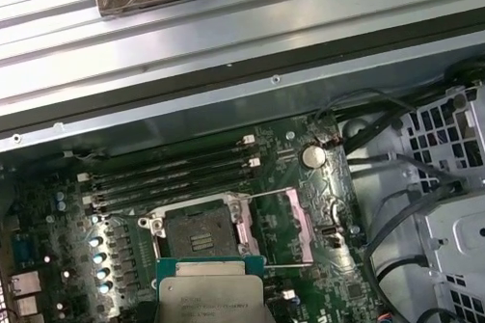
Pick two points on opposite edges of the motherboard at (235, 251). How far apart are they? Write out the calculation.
True size ≈ 30.0 cm
Edges: (14, 286), (363, 231)
Size in the image = √((363 − 14)² + (286 − 231)²) = 353 px
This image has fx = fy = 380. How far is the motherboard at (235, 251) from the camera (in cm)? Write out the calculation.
Depth = focal length × true size ÷ size in the image = 380 × 30.0 ÷ 353 = 32.3 cm
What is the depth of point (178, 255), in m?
0.335
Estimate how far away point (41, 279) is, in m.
0.320
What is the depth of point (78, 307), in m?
0.335
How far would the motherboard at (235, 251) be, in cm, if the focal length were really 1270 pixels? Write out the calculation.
Depth = focal length × true size ÷ size in the image = 1270 × 30.0 ÷ 353 = 107.9 cm
